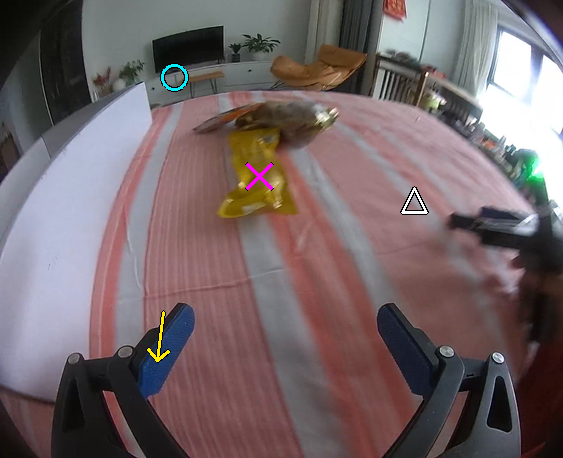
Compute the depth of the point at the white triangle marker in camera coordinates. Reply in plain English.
Its depth is about 0.221 m.
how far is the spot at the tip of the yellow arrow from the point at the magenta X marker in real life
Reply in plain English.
~0.166 m
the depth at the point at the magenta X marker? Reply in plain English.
Its depth is about 0.191 m.
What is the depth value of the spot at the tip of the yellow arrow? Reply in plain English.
0.066 m, roughly.
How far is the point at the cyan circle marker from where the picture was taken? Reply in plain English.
It's 1.647 m away.
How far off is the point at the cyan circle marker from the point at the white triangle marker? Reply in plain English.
Around 2.660 m.
